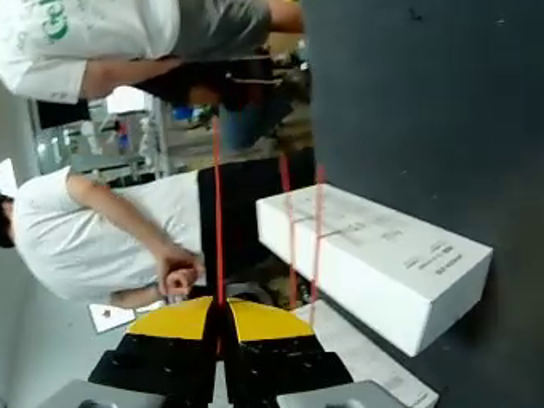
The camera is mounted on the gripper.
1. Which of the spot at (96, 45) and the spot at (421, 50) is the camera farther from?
It would be the spot at (96, 45).
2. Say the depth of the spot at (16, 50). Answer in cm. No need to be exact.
64 centimeters or so.
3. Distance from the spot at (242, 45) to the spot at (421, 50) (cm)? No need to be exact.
Somewhere around 89 centimeters.
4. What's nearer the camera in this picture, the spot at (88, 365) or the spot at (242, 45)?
The spot at (242, 45) sits closer.
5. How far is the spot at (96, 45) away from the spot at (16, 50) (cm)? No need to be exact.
About 24 centimeters, straight-line.
